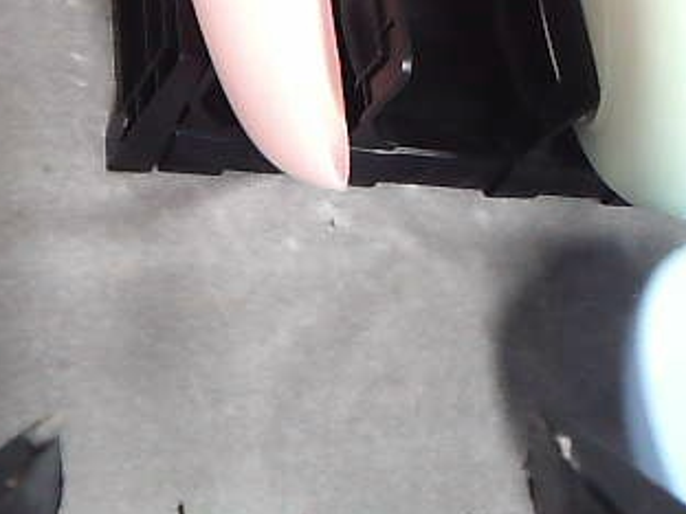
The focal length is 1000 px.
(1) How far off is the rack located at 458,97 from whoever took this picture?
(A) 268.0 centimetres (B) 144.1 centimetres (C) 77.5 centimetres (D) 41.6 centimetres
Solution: (D) 41.6 centimetres
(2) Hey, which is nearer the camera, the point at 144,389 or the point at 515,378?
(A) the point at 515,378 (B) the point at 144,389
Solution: (B) the point at 144,389
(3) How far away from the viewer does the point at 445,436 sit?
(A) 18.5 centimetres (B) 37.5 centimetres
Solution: (B) 37.5 centimetres
